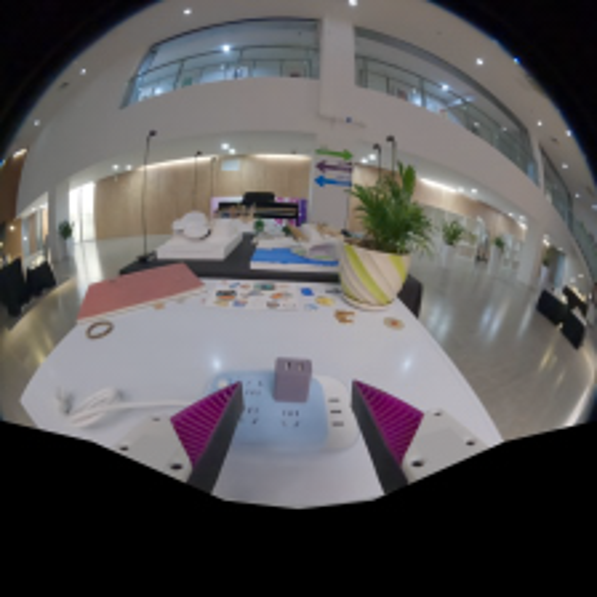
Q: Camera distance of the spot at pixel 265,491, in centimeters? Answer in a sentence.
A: The z-distance from the camera to the spot at pixel 265,491 is 16.3 centimeters.
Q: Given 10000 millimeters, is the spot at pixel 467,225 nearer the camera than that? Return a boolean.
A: true
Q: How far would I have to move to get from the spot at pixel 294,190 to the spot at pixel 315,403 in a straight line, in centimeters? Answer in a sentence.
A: The vector from the spot at pixel 294,190 to the spot at pixel 315,403 has a length of 535.9 centimeters.
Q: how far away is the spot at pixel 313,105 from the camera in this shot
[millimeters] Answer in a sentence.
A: The camera sees the spot at pixel 313,105 at a depth of 2598 millimeters.
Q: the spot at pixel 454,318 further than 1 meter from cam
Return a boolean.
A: true
